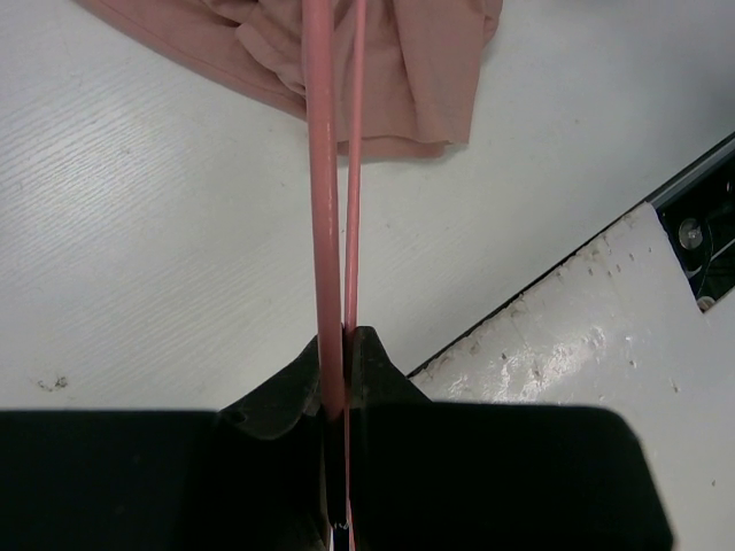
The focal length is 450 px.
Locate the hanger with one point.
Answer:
[326,207]

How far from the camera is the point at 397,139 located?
1.049ft

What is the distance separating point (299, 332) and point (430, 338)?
4.07 inches

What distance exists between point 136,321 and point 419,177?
0.228m

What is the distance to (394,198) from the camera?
1.120 ft

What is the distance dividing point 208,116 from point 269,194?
0.065 metres

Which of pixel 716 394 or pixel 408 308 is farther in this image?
pixel 716 394

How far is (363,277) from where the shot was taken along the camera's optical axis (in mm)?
338

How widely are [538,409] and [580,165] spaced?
406 mm

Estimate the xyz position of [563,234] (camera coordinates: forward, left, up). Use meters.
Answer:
(0.383, -0.172, 0.041)

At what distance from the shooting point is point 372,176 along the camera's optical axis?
33.6 centimetres

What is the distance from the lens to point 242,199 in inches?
12.28

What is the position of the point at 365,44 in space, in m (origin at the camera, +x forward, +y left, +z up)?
(0.281, -0.002, 0.150)

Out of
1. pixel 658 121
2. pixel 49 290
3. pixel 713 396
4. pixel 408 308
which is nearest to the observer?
pixel 49 290

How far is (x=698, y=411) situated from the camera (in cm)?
43.3

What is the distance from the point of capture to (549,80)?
37.2 centimetres

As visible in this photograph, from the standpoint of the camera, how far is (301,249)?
1.066 feet

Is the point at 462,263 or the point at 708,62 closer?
the point at 462,263
